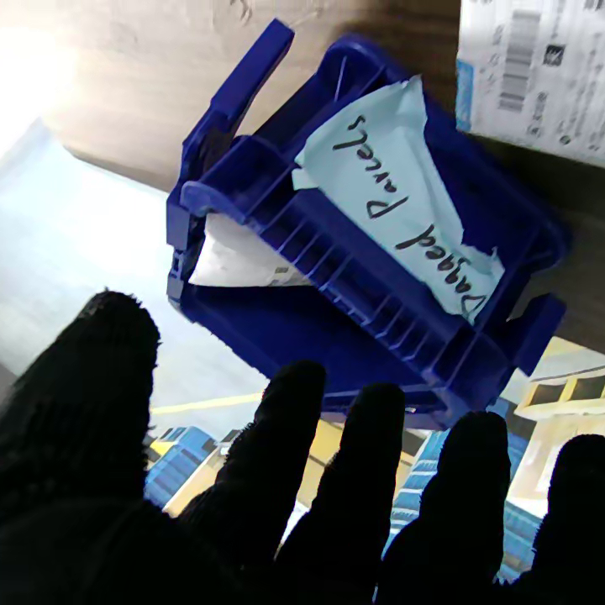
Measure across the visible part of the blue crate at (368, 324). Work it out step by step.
Real span ≈ 20.9 cm
Edge pixels: (200, 121), (532, 369)
Span in pixels = √((532 − 200)² + (369 − 121)²) = 414 px
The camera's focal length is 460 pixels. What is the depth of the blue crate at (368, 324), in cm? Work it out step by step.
Distance = focal length × real span / span in pixels = 460 × 20.9 / 414 = 23.2 cm
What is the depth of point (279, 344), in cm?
45.0
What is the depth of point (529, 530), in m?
0.35
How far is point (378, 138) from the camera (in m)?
0.26
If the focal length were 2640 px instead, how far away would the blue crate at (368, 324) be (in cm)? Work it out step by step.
Distance = focal length × real span / span in pixels = 2640 × 20.9 / 414 = 133.3 cm
